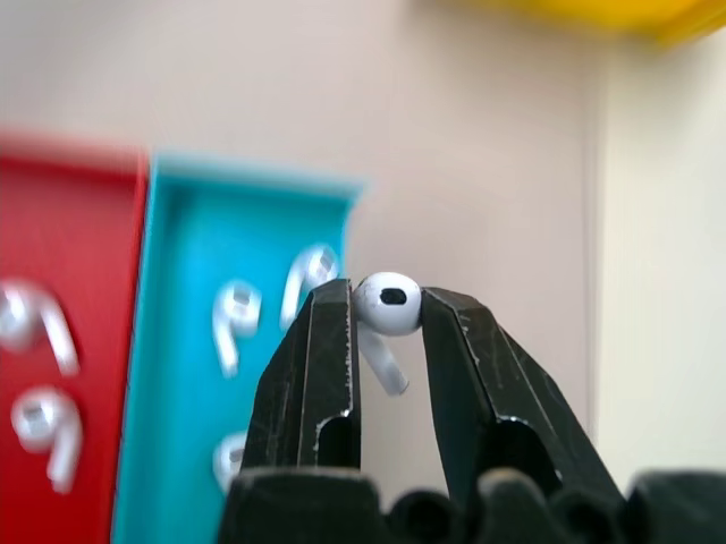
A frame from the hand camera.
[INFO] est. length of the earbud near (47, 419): 2.9 cm
